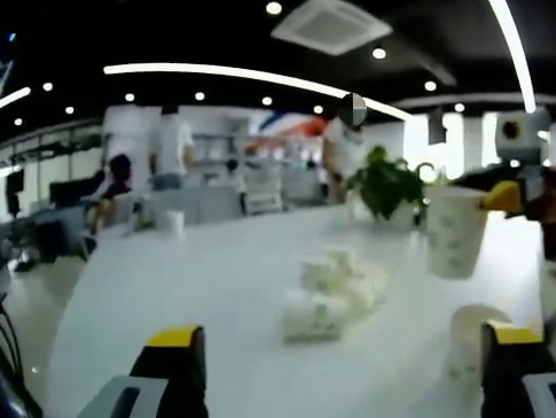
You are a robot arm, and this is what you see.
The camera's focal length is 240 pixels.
### Point [404, 128] is how far from the camera? In m, please. Roughly is fine. Leave out the unit.
5.4

### Tell me the distance from the camera to point [400, 49]. In m, please. Roughly is fine. Leave out the unit.
2.7

### What's the distance from my viewpoint to point [517, 256]? In m, please. Roughly is fine. Leave out the unit.
0.5

### depth check: point [300, 74] vs point [211, 397], which is farther
point [300, 74]

### From where the camera sits, does point [526, 306] lie nearer than point [178, 165]?
Yes

### Using depth, how far is point [400, 49] from point [526, 306]? In m, please. Roughly is fine. Leave out the unit.
3.8

